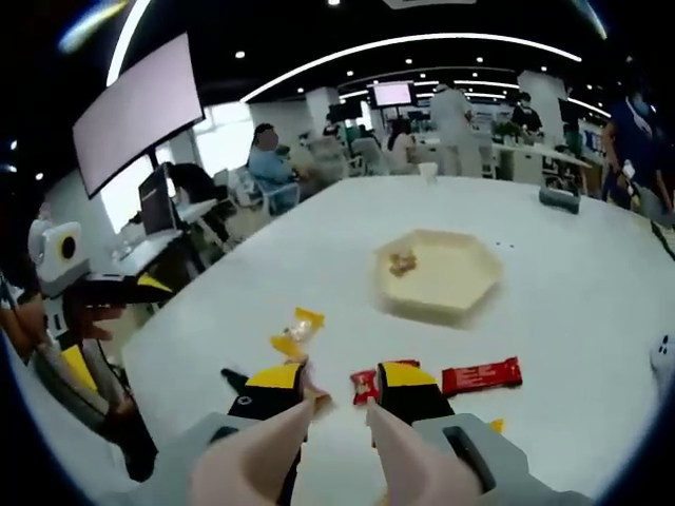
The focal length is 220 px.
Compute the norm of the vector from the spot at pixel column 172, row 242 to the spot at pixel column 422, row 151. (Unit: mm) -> I get 2580mm.
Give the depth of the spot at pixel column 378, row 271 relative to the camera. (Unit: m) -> 0.362m.
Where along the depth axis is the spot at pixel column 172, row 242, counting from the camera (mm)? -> Its depth is about 550mm.
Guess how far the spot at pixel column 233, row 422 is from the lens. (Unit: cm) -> The depth is 5.1cm.
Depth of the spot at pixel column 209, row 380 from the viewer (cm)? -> 24.9cm from the camera.
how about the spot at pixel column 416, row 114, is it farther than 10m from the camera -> no
